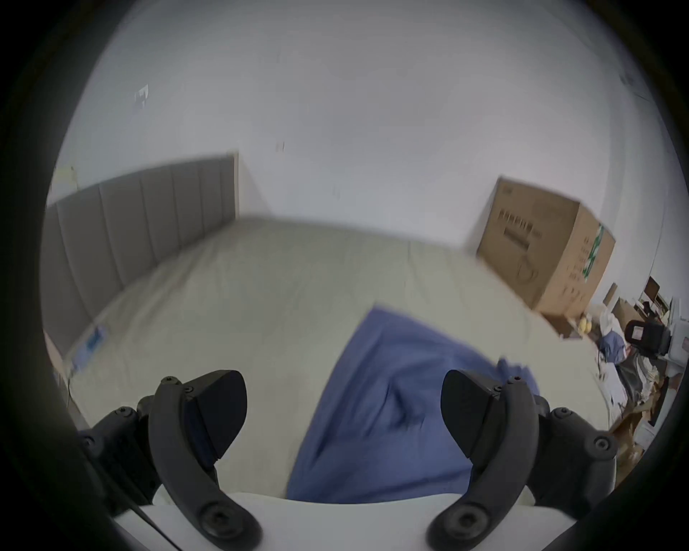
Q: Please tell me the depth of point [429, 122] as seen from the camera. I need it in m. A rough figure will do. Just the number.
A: 0.79
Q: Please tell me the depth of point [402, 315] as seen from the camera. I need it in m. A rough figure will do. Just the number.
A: 0.51
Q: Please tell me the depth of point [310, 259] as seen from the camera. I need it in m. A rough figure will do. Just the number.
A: 0.71
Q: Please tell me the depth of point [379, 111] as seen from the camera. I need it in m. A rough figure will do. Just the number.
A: 0.79
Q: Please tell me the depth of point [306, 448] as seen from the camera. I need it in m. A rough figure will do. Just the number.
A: 0.22
